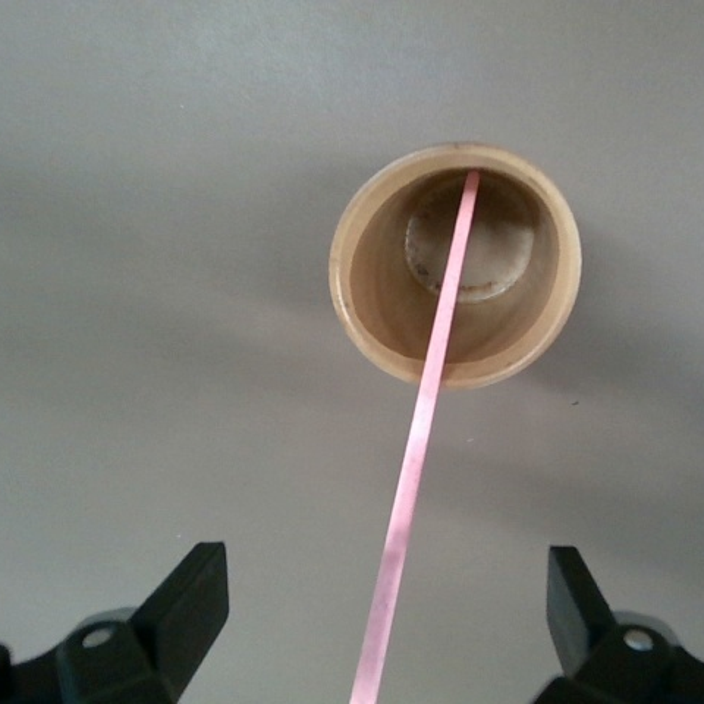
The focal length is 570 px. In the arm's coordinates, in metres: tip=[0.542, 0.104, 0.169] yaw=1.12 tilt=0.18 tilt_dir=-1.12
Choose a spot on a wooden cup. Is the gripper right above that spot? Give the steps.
Wooden cup: pixel (363, 295)
Where the gripper would land: (396, 547)
Error right in the image: about -0.019 m
Error up in the image: about 0.067 m
Image right, in the arm's axes = (cos(yaw), sin(yaw)) = (cos(1.12), sin(1.12)) = (0.436, 0.900)
Image up, in the arm's axes = (-sin(yaw), cos(yaw)) = (-0.900, 0.436)
Move = error right * image right + error up * image up = -0.019 * (0.436, 0.900) + 0.067 * (-0.900, 0.436) = (-0.069, 0.012) m
Target = tip + move = (0.542, 0.104) + (-0.069, 0.012) = (0.473, 0.116) m
Distance to move = sqrt((-0.069)^2 + 0.012^2) = 0.070 m
Lined up (within 0.02 m)? 0.070 >= 0.02, so no
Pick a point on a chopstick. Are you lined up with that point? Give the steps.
Chopstick: pixel (418, 442)
Where the gripper would land: (396, 547)
Error right in the image: about 0.005 m
Error up in the image: about 0.026 m
Image right, in the arm's axes = (cos(yaw), sin(yaw)) = (cos(1.12), sin(1.12)) = (0.436, 0.900)
Image up, in the arm's axes = (-sin(yaw), cos(yaw)) = (-0.900, 0.436)
Move = error right * image right + error up * image up = 0.005 * (0.436, 0.900) + 0.026 * (-0.900, 0.436) = (-0.021, 0.016) m
Target = tip + move = (0.542, 0.104) + (-0.021, 0.016) = (0.521, 0.120) m
Distance to move = sqrt((-0.021)^2 + 0.016^2) = 0.026 m
Lined up (within 0.02 m)? 0.026 >= 0.02, so no
